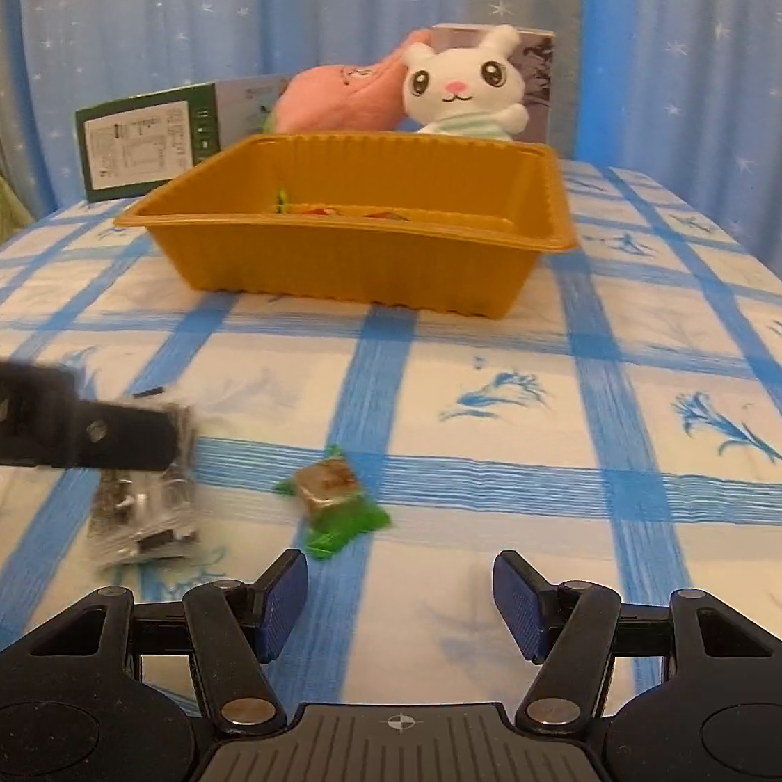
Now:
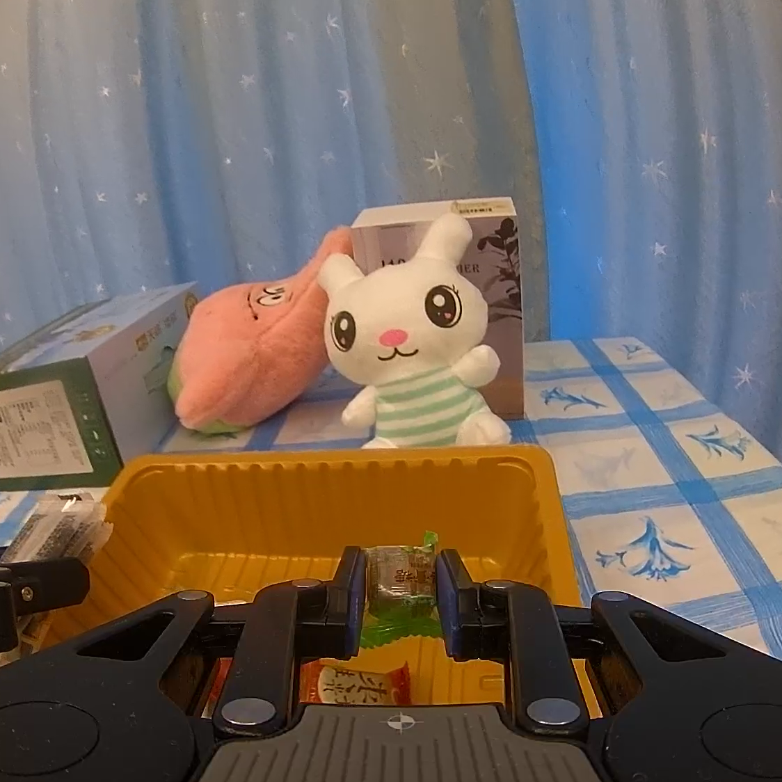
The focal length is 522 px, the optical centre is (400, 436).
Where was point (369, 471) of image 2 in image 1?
[430, 145]
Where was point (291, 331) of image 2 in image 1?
[373, 94]
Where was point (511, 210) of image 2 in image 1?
[551, 34]
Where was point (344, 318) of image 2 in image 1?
[421, 74]
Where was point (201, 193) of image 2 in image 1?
[296, 13]
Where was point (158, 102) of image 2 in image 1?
out of view
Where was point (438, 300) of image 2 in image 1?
[490, 69]
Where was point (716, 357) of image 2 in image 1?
[712, 204]
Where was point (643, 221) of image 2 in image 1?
[662, 84]
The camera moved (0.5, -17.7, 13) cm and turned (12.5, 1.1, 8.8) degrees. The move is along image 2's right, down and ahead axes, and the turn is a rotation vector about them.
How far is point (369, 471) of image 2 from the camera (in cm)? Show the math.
Match in image 1: (430, 145)
Lens distortion: too large to triangulate
Depth ≈ 30.3 cm
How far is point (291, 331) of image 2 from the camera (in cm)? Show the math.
Match in image 1: (373, 94)
Lens distortion: too large to triangulate
Depth ≈ 45.8 cm
